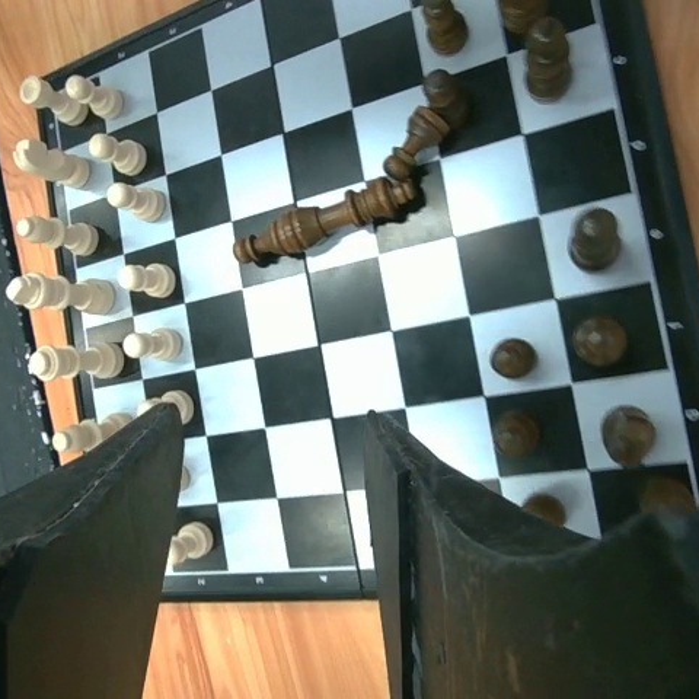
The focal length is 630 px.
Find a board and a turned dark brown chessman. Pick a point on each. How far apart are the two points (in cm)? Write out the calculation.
Board: pixel (268, 86), depth ~ 27.8 cm
Turned dark brown chessman: pixel (307, 224), depth ~ 25.4 cm
Difference in the image plane ~ 6.9 cm
Depth difference = 27.8 - 25.4 = 2.4 cm
Total distance = sqrt(difference in the image plane**2 + depth difference**2) = sqrt(6.9**2 + 2.4**2) = 7.3 cm
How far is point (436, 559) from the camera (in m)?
0.070
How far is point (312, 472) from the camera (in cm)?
27.1
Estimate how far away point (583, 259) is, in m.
0.215
